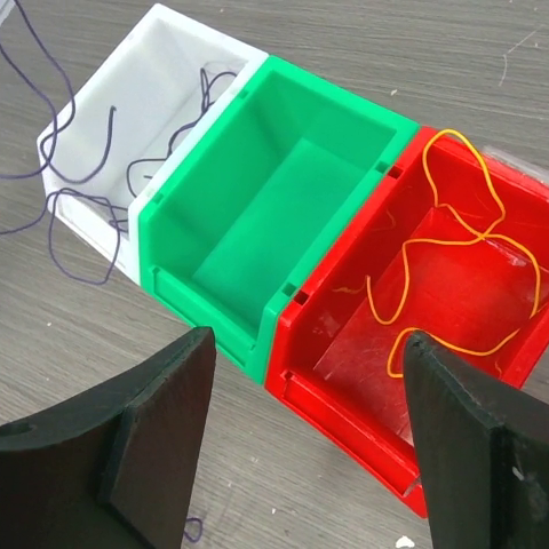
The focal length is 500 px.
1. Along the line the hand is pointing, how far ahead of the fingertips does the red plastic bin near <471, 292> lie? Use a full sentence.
The approach depth from the fingertips to the red plastic bin near <471, 292> is about 0.120 m.
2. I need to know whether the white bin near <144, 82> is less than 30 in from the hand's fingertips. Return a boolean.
True
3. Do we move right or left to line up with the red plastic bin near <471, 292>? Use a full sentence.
Horizontally, the red plastic bin near <471, 292> is offset from the gripper to the right.
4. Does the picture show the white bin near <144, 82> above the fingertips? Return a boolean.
True.
